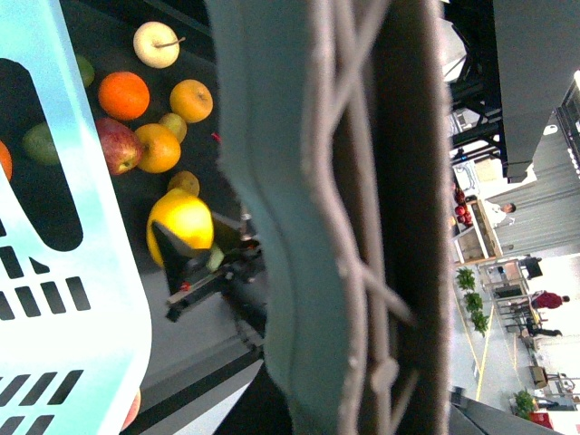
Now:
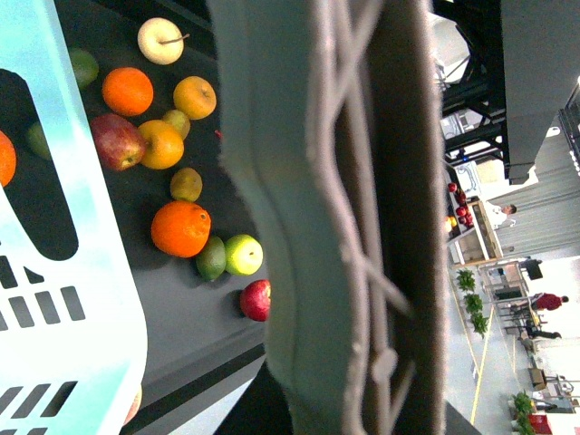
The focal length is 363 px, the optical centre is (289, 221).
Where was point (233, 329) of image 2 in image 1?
[234, 331]
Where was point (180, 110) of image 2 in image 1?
[177, 113]
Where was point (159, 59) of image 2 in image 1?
[155, 63]
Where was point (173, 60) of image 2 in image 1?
[169, 63]
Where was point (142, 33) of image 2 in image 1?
[138, 37]
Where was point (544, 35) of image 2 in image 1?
[537, 35]
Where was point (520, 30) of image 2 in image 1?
[513, 30]
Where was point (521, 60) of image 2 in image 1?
[515, 60]
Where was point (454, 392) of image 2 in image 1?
on the gripper
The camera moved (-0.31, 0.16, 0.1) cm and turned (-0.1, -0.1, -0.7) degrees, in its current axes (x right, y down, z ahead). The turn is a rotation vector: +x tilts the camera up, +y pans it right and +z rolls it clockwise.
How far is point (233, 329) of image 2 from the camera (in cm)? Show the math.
Match in image 1: (234, 331)
Lens distortion: small
Corrected for the turn = (234, 331) rotated by (0.1, 0.1, 0.7) degrees = (233, 330)
Disparity in y = 330 − 329 = 1 px, too small to triangulate
Depth by eye ≈ 66.1 cm
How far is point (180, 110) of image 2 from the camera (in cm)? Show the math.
Match in image 1: (177, 113)
Lens distortion: small
Corrected for the turn = (177, 113) rotated by (0.1, 0.1, 0.7) degrees = (179, 111)
Disparity in x = 179 − 180 = -1 px, too small to triangulate
Depth by eye ≈ 68.0 cm
